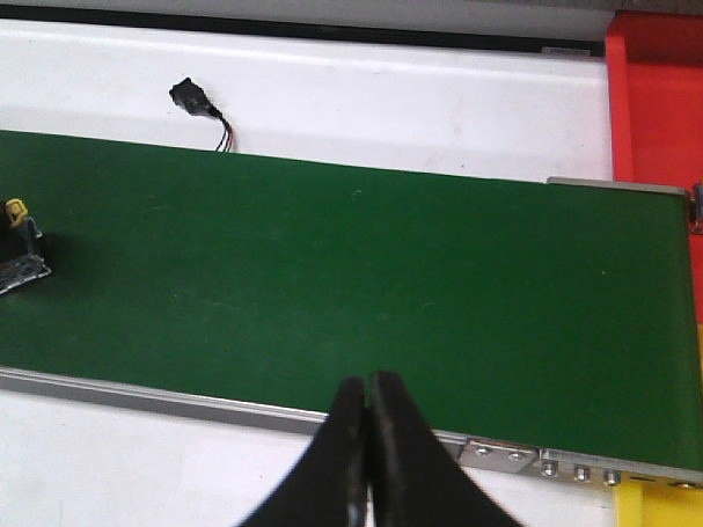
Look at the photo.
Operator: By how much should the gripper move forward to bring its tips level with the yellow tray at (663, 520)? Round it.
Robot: 15 centimeters
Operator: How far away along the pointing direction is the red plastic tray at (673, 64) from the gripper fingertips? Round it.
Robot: 38 centimeters
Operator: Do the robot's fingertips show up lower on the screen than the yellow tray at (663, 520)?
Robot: no
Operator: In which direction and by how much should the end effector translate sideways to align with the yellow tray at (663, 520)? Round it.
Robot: right 16 centimeters
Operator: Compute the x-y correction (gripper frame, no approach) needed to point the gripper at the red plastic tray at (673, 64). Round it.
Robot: right 23 centimeters, then up 6 centimeters
